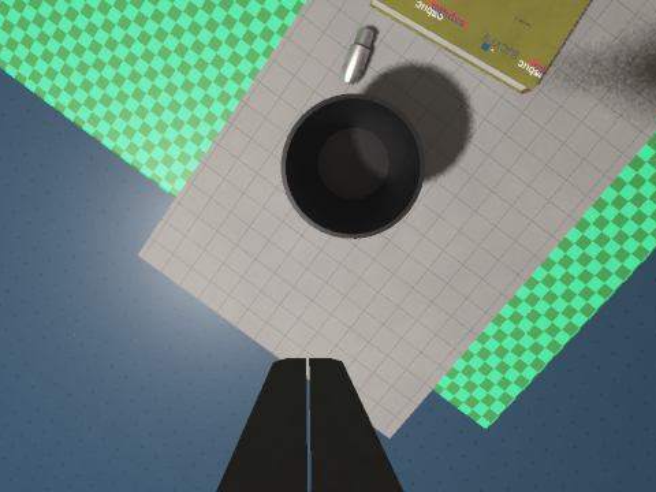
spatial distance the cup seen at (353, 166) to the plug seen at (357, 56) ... 0.083 m
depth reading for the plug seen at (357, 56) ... 0.399 m
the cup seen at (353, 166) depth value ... 0.426 m
